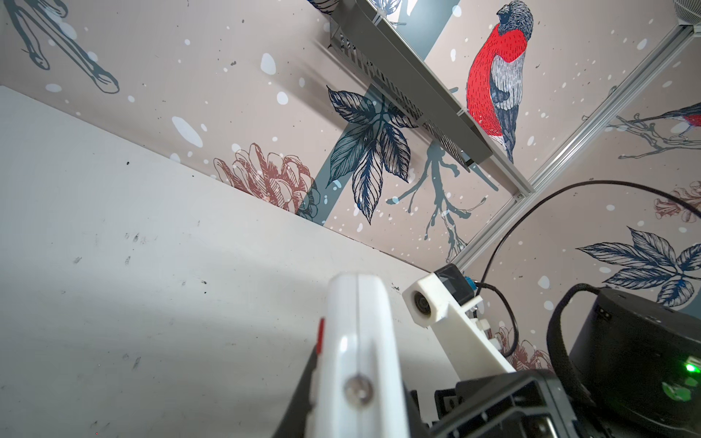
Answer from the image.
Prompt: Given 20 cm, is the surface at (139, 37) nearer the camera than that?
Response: No.

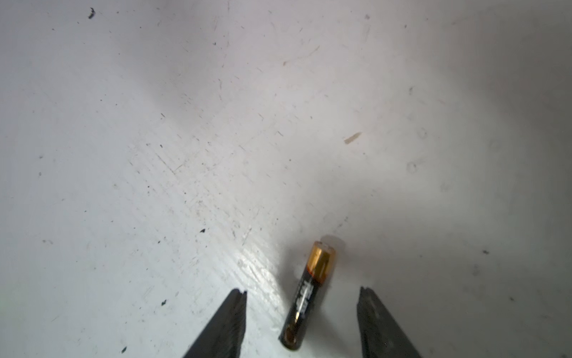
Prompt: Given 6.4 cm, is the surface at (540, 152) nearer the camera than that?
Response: No.

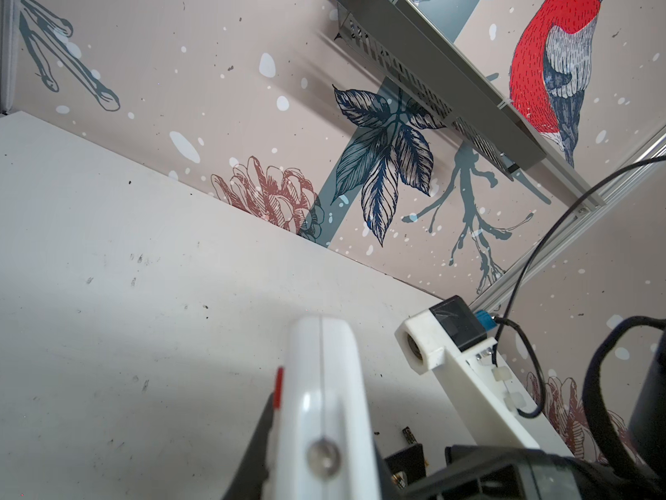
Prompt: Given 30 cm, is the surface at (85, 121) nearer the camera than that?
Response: No.

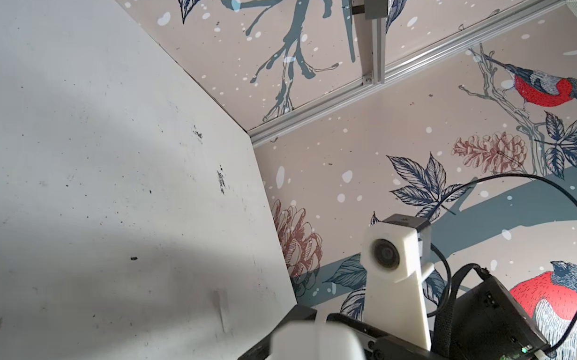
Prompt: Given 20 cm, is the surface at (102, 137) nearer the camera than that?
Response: No.

